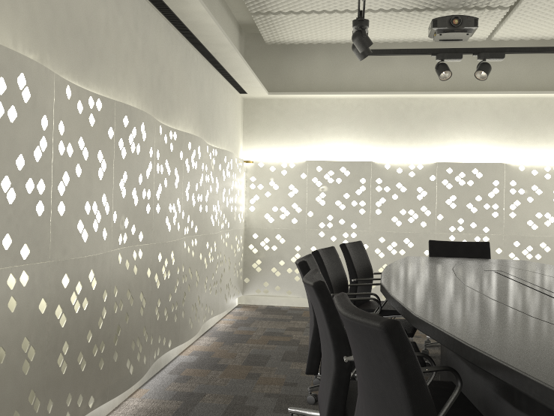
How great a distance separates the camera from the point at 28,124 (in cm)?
206

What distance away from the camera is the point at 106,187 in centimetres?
277

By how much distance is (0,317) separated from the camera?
1.96 meters

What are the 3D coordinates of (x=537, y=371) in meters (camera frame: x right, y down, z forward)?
(0.50, 0.32, 1.32)

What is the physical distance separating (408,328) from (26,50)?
2147mm

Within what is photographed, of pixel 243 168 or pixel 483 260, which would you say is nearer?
pixel 483 260

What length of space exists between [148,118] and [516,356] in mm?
2276

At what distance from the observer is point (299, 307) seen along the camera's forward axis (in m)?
6.45

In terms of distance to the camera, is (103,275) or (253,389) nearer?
(103,275)

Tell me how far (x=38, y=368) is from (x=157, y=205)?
4.67 feet

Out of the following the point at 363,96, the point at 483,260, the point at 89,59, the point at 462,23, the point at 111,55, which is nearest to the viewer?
the point at 89,59

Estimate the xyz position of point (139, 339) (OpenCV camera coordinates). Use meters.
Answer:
(-0.68, 0.64, 3.24)

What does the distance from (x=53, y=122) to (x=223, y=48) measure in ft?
7.76

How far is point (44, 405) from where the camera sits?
2.24 meters

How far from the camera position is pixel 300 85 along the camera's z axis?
6.48 metres

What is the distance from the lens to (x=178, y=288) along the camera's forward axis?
398cm

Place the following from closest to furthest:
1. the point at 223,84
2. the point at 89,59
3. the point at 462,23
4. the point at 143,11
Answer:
the point at 89,59
the point at 143,11
the point at 462,23
the point at 223,84

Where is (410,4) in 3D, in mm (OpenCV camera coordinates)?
(992, -1512, 4987)

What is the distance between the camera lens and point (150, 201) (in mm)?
3391

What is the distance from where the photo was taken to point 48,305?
2254mm

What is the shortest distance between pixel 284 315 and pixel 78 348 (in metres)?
3.57

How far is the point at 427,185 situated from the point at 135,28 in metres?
3.68

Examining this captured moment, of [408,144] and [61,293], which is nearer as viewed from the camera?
[61,293]
